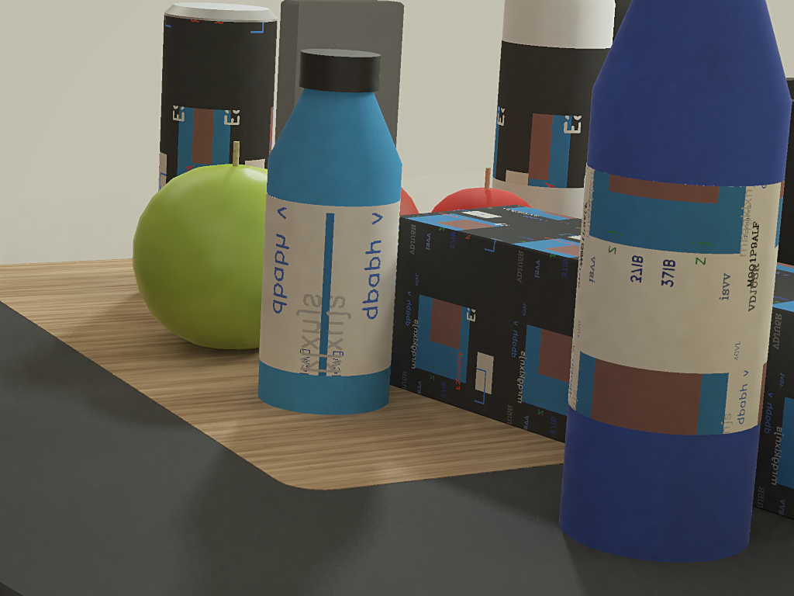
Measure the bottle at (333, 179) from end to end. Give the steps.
True size ≈ 13.5 cm
Opposite edges: (322, 413), (340, 50)
Size in pixels = √((340 - 322)² + (413 - 50)²) = 363 px
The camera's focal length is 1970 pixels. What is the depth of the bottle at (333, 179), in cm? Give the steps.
Distance from the camera = focal length · true size / size in pixels = 1970 · 13.5 / 363 = 73.3 cm
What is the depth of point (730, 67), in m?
0.57
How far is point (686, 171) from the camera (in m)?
0.57
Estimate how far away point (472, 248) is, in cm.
74.0
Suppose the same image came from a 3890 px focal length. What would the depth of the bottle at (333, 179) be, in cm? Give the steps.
Distance from the camera = focal length · true size / size in pixels = 3890 · 13.5 / 363 = 144.7 cm
